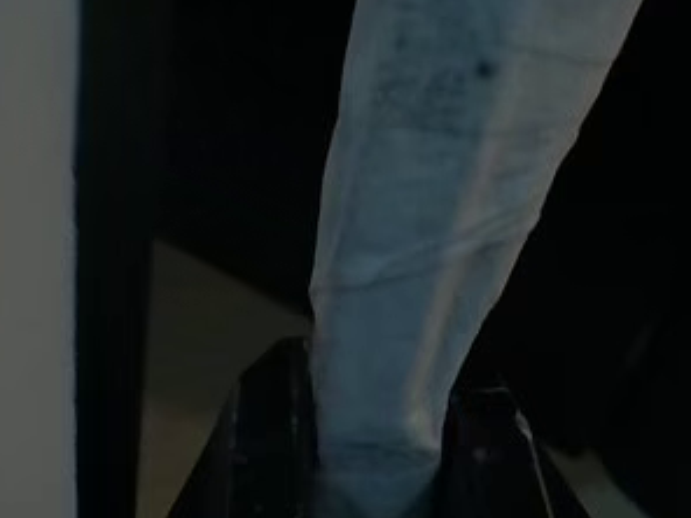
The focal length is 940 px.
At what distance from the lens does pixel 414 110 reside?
0.07 m

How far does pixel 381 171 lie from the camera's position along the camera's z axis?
0.237 ft

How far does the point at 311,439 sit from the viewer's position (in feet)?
0.26

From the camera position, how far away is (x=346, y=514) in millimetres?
85

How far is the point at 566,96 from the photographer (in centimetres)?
7.5

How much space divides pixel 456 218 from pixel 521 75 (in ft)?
0.04

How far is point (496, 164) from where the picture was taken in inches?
2.91

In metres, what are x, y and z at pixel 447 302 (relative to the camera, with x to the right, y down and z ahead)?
(0.008, 0.004, 0.077)

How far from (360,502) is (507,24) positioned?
0.143 ft

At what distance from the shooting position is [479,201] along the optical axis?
0.245 feet

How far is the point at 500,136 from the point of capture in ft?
0.24

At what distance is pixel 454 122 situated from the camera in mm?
72

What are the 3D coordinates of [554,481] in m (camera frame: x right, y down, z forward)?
(0.018, 0.019, 0.080)

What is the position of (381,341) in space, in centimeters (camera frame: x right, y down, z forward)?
(0.3, 0.7, 7.8)

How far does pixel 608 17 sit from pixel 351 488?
4.6 centimetres

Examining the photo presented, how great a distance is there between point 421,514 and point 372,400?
0.01m
